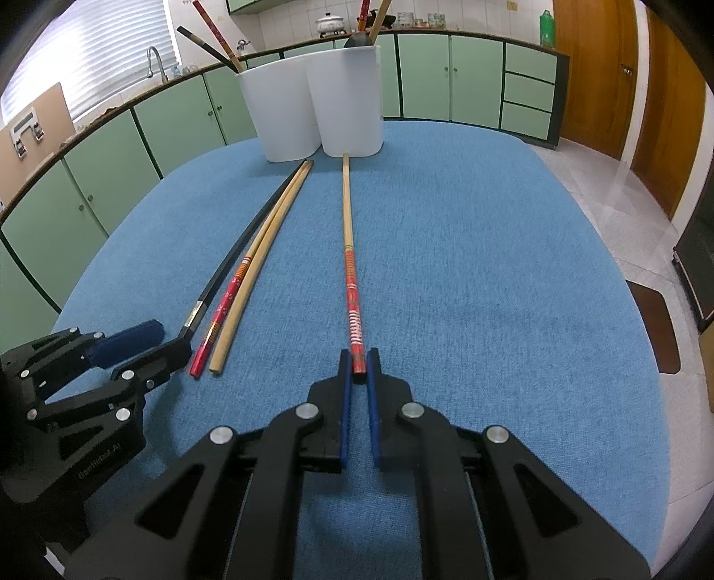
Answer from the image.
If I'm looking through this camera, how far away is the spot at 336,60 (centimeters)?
17.8 centimeters
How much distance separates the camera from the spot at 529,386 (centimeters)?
10.5 centimeters
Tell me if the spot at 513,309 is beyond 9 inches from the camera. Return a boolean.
false
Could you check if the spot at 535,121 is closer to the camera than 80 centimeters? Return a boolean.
false
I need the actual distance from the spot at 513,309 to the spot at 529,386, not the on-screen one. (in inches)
1.7 inches
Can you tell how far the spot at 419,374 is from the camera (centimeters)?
11.8 centimeters
